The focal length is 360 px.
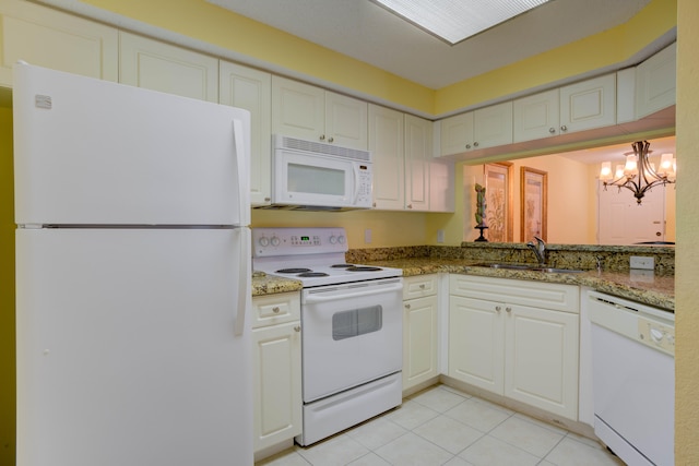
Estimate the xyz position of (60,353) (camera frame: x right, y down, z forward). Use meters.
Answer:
(-0.87, 0.36, 1.08)

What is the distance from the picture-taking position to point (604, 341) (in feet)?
5.89

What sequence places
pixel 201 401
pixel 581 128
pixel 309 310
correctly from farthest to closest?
pixel 581 128 > pixel 309 310 > pixel 201 401

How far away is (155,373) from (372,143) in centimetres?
201

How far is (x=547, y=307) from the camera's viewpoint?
2117mm

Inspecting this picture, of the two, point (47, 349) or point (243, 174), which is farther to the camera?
point (243, 174)

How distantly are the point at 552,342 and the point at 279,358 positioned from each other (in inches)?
61.6

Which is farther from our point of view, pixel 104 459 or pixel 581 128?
pixel 581 128

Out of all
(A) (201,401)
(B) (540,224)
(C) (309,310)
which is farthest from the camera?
(B) (540,224)

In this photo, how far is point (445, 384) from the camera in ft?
8.90

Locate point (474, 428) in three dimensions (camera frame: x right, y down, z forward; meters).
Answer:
(0.74, 1.15, 2.12)

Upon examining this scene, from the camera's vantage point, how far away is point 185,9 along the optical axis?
1.76 meters

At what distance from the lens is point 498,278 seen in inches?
91.7

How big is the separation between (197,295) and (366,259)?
5.87ft

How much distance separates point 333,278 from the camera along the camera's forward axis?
2.01m

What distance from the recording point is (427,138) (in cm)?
306

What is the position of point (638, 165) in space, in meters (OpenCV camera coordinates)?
(3.17, -0.74, 3.96)

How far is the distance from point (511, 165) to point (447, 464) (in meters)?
3.26

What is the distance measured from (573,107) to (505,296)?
1287 millimetres

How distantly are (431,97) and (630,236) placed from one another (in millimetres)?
4534

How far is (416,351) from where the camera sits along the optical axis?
8.16 ft

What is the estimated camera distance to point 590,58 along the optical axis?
2145mm
